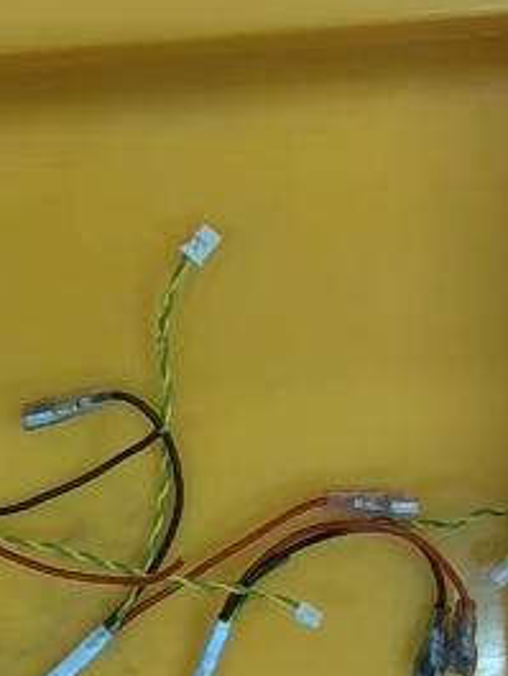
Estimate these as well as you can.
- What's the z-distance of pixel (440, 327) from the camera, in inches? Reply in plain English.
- The z-distance from the camera to pixel (440, 327) is 9.6 in.
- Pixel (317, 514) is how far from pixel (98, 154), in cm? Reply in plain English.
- The distance of pixel (98, 154) from pixel (317, 514) is about 10.3 cm.
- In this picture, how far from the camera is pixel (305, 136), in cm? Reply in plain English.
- In this image, the depth of pixel (305, 136) is roughly 22.6 cm.
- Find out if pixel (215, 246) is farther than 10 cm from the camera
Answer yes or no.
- yes
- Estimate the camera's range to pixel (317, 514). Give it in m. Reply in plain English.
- From where the picture was taken, pixel (317, 514) is about 0.253 m away.
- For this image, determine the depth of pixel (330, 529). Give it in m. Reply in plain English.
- The z-distance from the camera to pixel (330, 529) is 0.251 m.
